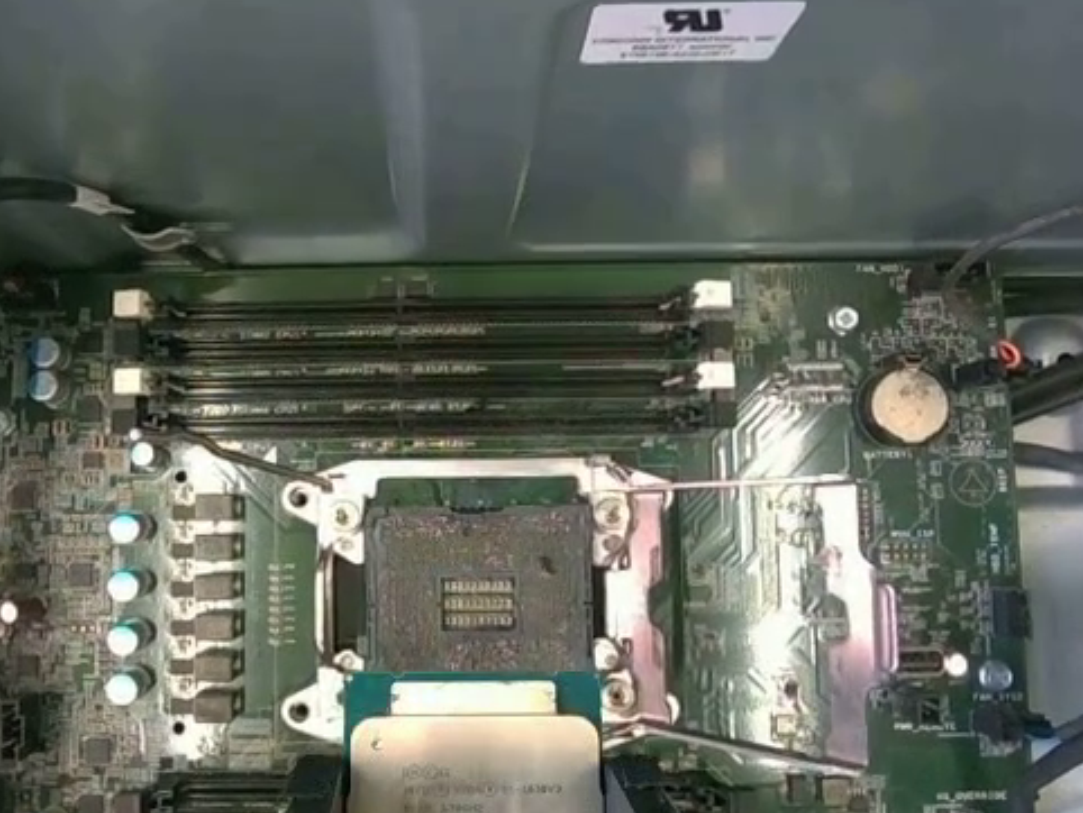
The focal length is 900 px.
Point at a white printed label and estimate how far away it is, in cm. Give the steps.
Pixel: (740, 32)
Edges: (587, 34), (789, 30)
Size in the image = sqrt((789 - 587)^2 + (34 - 30)^2) = 202 px
Physical size: about 3.0 cm
Depth = focal length * physical size / size in the image = 900 * 3.0 / 202 = 13.4 cm
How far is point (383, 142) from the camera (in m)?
0.172
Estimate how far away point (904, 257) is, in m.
0.239
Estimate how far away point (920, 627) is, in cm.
23.2
